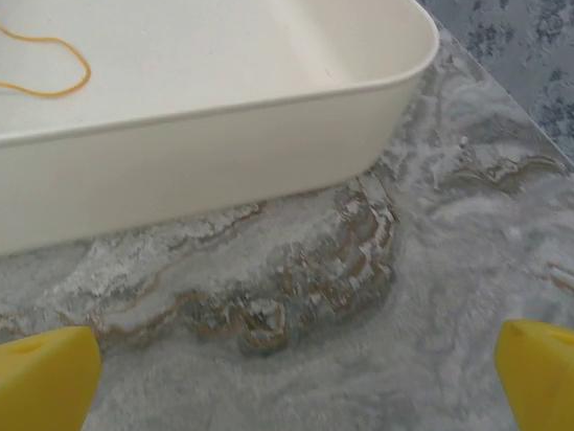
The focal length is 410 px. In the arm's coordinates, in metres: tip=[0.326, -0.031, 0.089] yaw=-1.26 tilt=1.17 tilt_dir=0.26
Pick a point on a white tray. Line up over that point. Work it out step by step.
White tray: at (257, 70)
Where the gripper would land: (280, 419)
Gap right in the image ≈ -0.017 m
Gap up in the image ≈ 0.209 m
Image right, in the arm's axes = (cos(yaw), sin(yaw)) = (cos(-1.26), sin(-1.26)) = (0.306, -0.952)
Image up, in the arm's axes = (-sin(yaw), cos(yaw)) = (0.952, 0.306)
Move = gap right * image right + gap up * image up = -0.017 * (0.306, -0.952) + 0.209 * (0.952, 0.306) = (0.194, 0.080) m
Target = tip + move = (0.326, -0.031) + (0.194, 0.080) = (0.520, 0.049) m
Distance to move = sqrt(0.194^2 + 0.080^2) = 0.210 m
Lined up before moving (within 0.02 m)? 0.210 >= 0.02, so no
